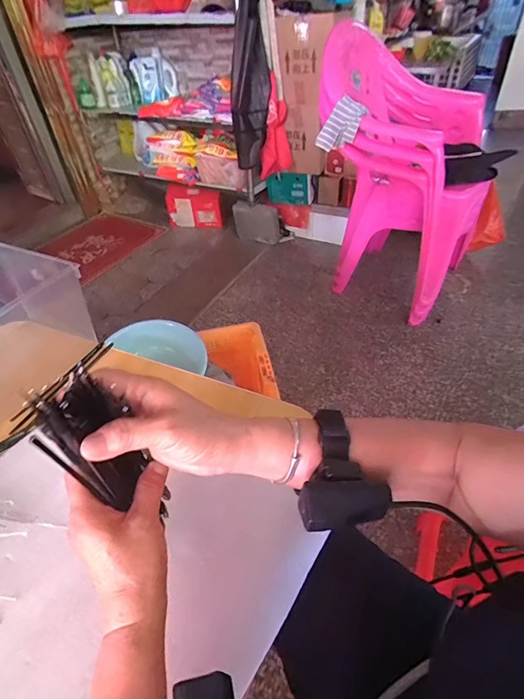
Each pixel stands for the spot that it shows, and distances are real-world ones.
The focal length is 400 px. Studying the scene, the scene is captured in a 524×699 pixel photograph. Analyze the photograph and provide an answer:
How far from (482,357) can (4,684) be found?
5.544 ft

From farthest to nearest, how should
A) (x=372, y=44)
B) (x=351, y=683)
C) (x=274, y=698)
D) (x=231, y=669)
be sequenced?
(x=372, y=44) > (x=274, y=698) > (x=351, y=683) > (x=231, y=669)

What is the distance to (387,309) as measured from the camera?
73.36 inches

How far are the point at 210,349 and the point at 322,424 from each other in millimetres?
1024

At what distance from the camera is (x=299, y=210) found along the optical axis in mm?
2339

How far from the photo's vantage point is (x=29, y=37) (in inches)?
82.62

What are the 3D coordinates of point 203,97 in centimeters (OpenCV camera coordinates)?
(-29.7, -129.0, 202.8)

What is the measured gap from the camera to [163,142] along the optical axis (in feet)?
7.315

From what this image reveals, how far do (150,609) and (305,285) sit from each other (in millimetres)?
1917

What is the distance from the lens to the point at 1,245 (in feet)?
2.030

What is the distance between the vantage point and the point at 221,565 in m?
0.382

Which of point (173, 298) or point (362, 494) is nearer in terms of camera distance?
point (362, 494)

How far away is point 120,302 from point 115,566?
176.1cm

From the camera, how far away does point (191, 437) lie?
290 mm

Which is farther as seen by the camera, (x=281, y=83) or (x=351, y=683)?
(x=281, y=83)

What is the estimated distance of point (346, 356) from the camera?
1.620 meters

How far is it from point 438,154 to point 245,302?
1001 millimetres

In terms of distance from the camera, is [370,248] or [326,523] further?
[370,248]

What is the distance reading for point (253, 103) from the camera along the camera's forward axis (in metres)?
1.816

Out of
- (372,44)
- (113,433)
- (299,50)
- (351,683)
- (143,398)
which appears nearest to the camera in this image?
(113,433)

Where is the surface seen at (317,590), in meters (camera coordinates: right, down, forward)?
(0.075, 0.325, 0.533)

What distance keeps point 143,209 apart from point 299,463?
2.745 meters

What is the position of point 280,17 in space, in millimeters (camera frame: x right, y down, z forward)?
(81, -1444, 1726)
